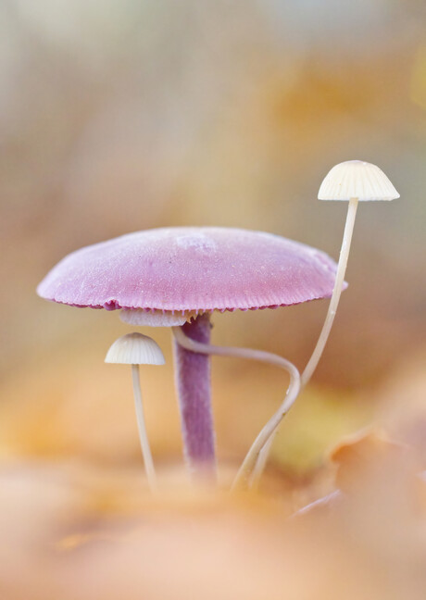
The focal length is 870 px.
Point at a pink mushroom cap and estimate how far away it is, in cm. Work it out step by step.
Position in the image: (190, 271)
Edges: (45, 277), (334, 268)
Span in the image = √((334 − 45)² + (277 − 268)²) = 289 px
Actual span ≈ 3.8 cm
Depth = focal length × actual span ÷ span in the image = 870 × 3.8 ÷ 289 = 11.4 cm
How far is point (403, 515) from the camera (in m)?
0.101
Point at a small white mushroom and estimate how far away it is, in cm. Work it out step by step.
Position in the image: (136, 357)
Edges: (132, 333), (153, 491)
Span in the image = √((153 − 132)² + (491 − 333)²) = 159 px
Actual span ≈ 2.2 cm
Depth = focal length × actual span ÷ span in the image = 870 × 2.2 ÷ 159 = 12.0 cm
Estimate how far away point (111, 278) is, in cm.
11.3
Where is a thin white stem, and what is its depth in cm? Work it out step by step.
Position in the image: (323, 331)
Edges: (254, 484), (357, 198)
Span in the image = √((357 − 254)² + (484 − 198)²) = 304 px
Actual span ≈ 4.2 cm
Depth = focal length × actual span ÷ span in the image = 870 × 4.2 ÷ 304 = 12.0 cm
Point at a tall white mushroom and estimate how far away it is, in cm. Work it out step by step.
Position in the image: (349, 191)
Edges: (255, 482), (366, 163)
Span in the image = √((366 − 255)² + (482 − 163)²) = 338 px
Actual span ≈ 4.3 cm
Depth = focal length × actual span ÷ span in the image = 870 × 4.3 ÷ 338 = 11.1 cm
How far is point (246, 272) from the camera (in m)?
0.113
